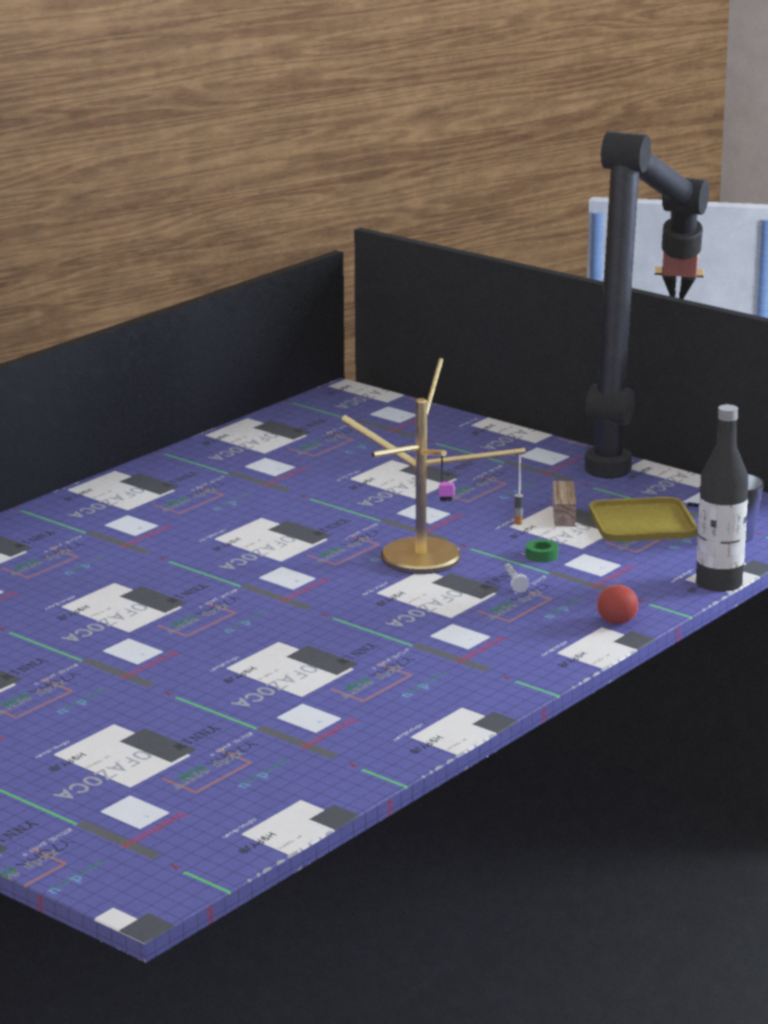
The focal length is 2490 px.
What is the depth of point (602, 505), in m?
4.34
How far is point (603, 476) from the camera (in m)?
4.46
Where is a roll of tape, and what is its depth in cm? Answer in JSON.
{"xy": [541, 550], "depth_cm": 411.6}
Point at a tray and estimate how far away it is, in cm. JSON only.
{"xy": [642, 519], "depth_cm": 428.1}
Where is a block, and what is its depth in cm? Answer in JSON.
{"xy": [564, 504], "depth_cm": 424.5}
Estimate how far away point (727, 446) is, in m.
3.93
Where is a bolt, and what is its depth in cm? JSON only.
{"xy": [517, 579], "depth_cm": 399.6}
